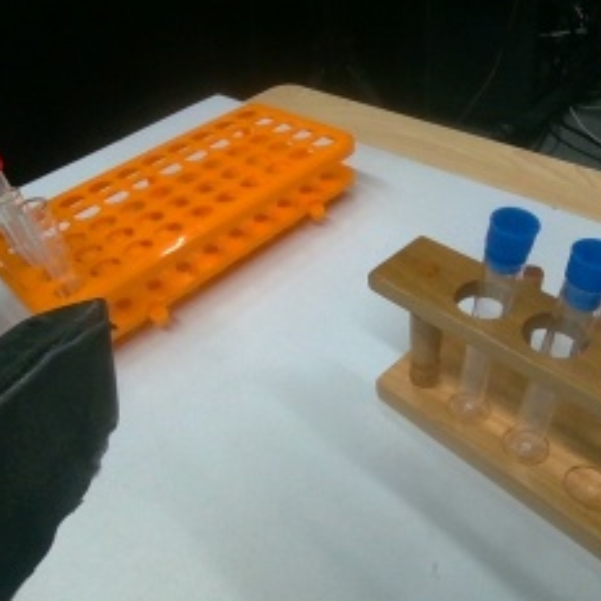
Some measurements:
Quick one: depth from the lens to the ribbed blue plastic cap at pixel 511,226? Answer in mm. About 183 millimeters.
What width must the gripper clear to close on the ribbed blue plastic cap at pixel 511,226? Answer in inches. Looks like 0.6 inches.
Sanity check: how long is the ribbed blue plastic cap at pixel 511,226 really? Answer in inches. Around 0.8 inches long.
